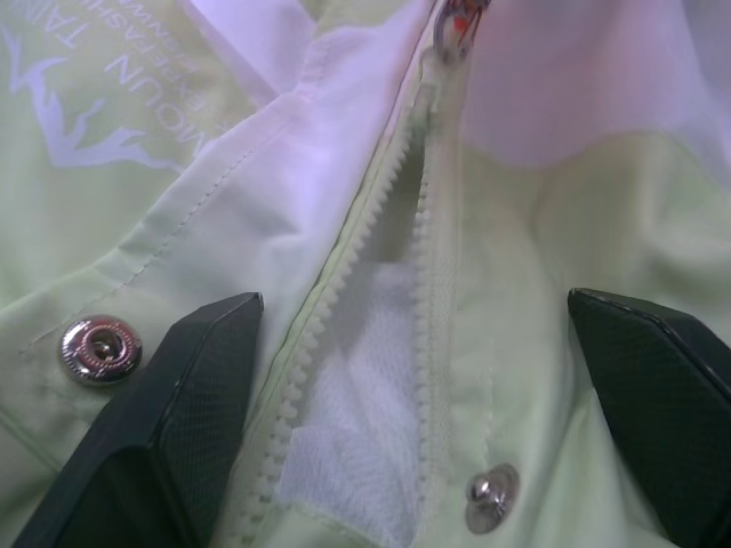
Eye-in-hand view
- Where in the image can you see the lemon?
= no lemon in this image
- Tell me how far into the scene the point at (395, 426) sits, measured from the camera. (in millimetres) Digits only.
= 91
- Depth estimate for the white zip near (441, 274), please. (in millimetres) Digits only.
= 100
